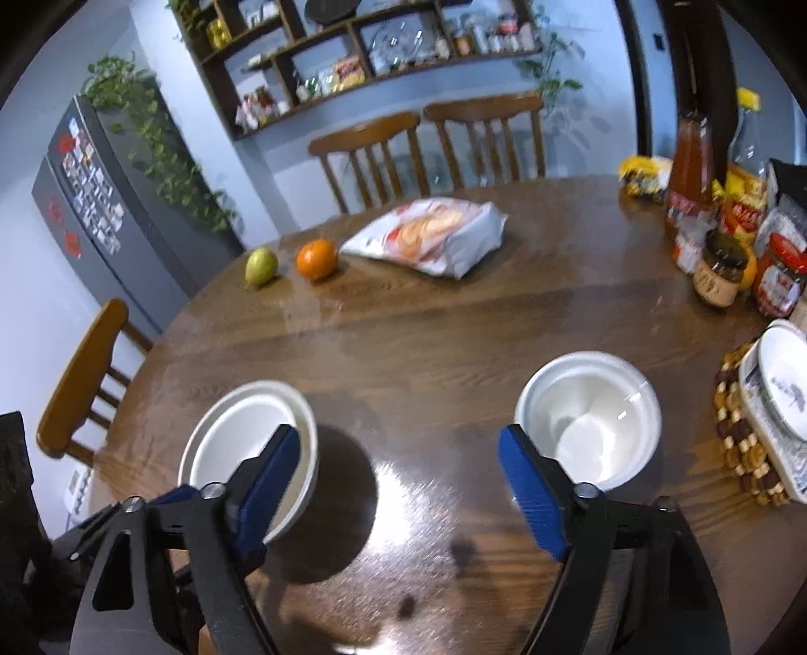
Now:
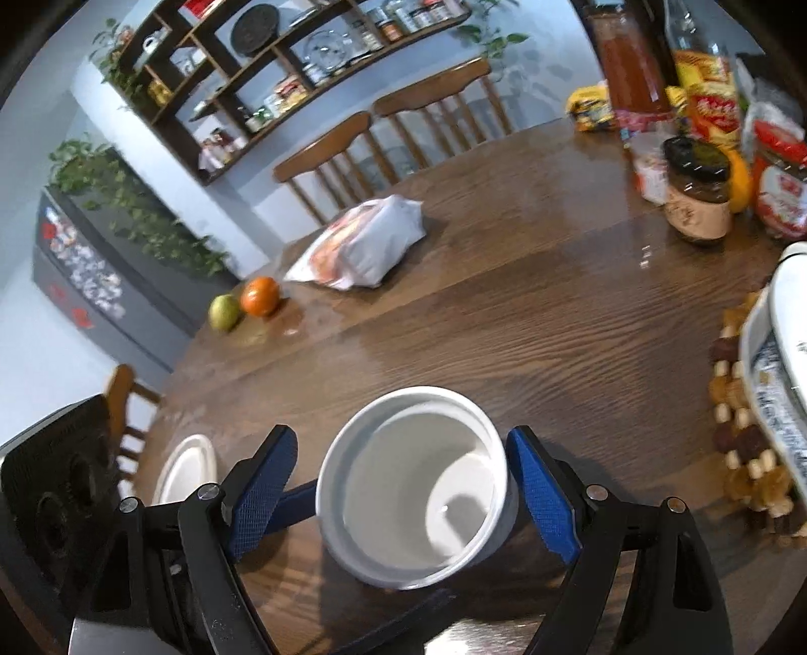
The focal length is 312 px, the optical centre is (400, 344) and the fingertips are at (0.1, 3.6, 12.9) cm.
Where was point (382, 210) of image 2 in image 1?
[483, 213]
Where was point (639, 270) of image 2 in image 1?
[667, 315]
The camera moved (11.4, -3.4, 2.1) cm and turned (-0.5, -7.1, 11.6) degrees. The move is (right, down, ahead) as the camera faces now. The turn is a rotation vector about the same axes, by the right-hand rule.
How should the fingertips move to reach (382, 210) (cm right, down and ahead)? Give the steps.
In image 1: (483, 213)
Lens distortion: too large to triangulate
Depth by eye ≈ 28.0 cm
Right of the camera ≈ -1.8 cm
Down from the camera ≈ -12.9 cm
Offset = (right, down, depth) − fingertips = (-1.8, -12.9, 28.0) − (0.1, 3.6, 12.9) = (-1.9, -16.5, 15.1) cm
Between the fingers? no
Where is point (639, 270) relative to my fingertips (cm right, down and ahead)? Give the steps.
In image 1: (667, 315)
Lens distortion: too large to triangulate
Depth by eye ≈ 16.6 cm
Right of the camera ≈ 16.7 cm
Down from the camera ≈ -5.2 cm
Offset = (right, down, depth) − fingertips = (16.7, -5.2, 16.6) − (0.1, 3.6, 12.9) = (16.6, -8.8, 3.7) cm
Between the fingers? no
